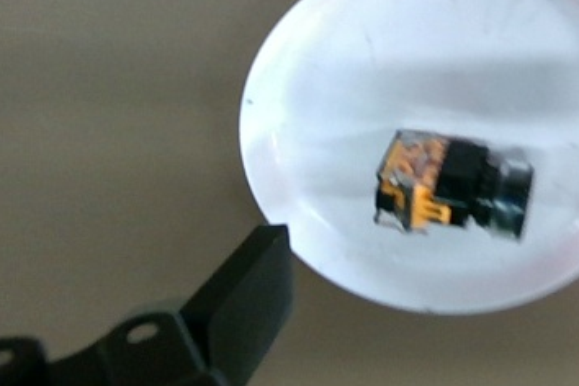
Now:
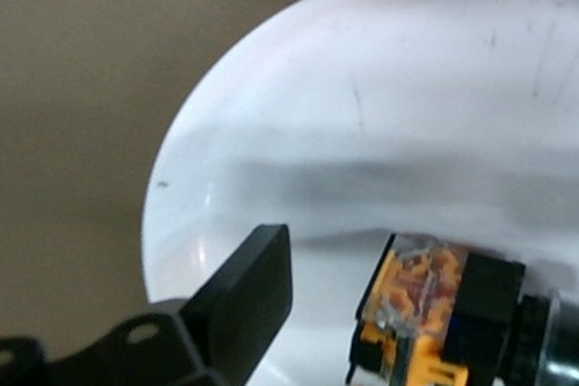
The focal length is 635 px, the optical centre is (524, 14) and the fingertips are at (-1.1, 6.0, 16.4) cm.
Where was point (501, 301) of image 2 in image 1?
[469, 168]
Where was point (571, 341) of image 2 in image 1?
[516, 190]
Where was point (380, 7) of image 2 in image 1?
out of view
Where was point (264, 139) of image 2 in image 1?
[310, 72]
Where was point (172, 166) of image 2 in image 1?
[254, 90]
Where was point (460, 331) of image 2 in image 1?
[444, 185]
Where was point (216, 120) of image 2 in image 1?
[279, 60]
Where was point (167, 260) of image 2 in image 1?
[255, 153]
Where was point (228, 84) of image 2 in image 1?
[284, 38]
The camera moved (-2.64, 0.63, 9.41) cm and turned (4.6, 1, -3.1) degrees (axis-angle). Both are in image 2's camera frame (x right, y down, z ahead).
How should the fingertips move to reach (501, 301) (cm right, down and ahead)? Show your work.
In image 1: (469, 168)
Lens distortion: small
Corrected for the turn = (469, 168) rotated by (-4.6, -1, 3.1) degrees = (447, 220)
Disparity in y = 220 − 301 = -81 px
Pixels from centre = 220 − 14 = 206 px
Depth = (focal length × move down − pixels from centre × move ahead) ÷ disparity = (635 × 0.63 − 206 × 9.41) ÷ (-81) = (400.05 − 1938.46) ÷ (-81) = -1538.41 ÷ (-81) = 19.0 cm
Right of the camera = (x − centre x) × depth ÷ focal length = (501 − 524) × 19.0 ÷ 635 = -0.7 cm
Down from the camera = (y − centre y) × depth ÷ focal length = (301 − 14) × 19.0 ÷ 635 = 8.6 cm
Offset = (right, down, depth) − fingertips = (-0.7, 8.6, 19.0) − (-1.1, 6.0, 16.4) = (0.4, 2.6, 2.6) cm
Would the fingertips close on that exact spot? no
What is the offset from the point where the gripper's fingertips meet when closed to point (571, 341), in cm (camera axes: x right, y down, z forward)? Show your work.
In image 1: (516, 190)
Lens distortion: small
Corrected for the turn = (516, 190) rotated by (-4.6, -1, 3.1) degrees = (493, 245)
Disparity in y = 245 − 341 = -96 px
Pixels from centre = 245 − 14 = 231 px
Depth = (focal length × move down − pixels from centre × move ahead) ÷ disparity = (635 × 0.63 − 231 × 9.41) ÷ (-96) = (400.05 − 2173.71) ÷ (-96) = -1773.66 ÷ (-96) = 18.5 cm
Right of the camera = (x − centre x) × depth ÷ focal length = (571 − 524) × 18.5 ÷ 635 = 1.4 cm
Down from the camera = (y − centre y) × depth ÷ focal length = (341 − 14) × 18.5 ÷ 635 = 9.5 cm
Offset = (right, down, depth) − fingertips = (1.4, 9.5, 18.5) − (-1.1, 6.0, 16.4) = (2.5, 3.5, 2.1) cm
Would the fingertips close on that exact spot? no
